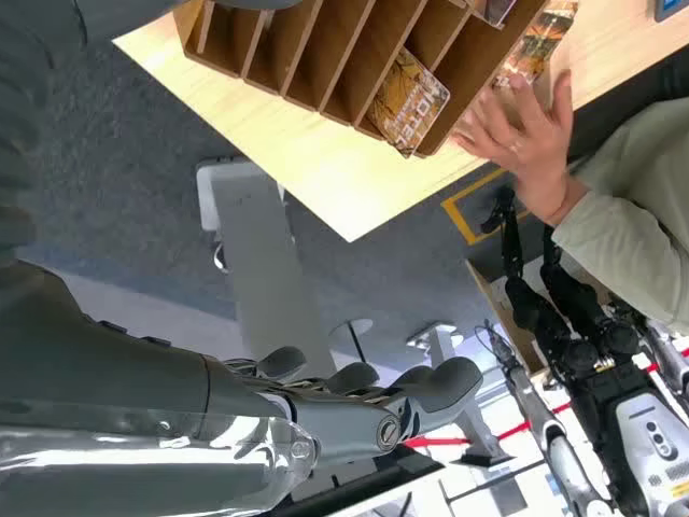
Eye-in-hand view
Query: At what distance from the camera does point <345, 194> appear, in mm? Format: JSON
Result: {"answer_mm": 565}
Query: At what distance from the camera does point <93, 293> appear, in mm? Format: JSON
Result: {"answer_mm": 1895}
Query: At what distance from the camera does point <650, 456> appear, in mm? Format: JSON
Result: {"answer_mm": 1292}
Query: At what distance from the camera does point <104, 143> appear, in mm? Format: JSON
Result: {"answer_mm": 1352}
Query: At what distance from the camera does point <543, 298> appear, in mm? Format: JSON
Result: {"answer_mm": 1896}
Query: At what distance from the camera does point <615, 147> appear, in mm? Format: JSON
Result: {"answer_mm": 791}
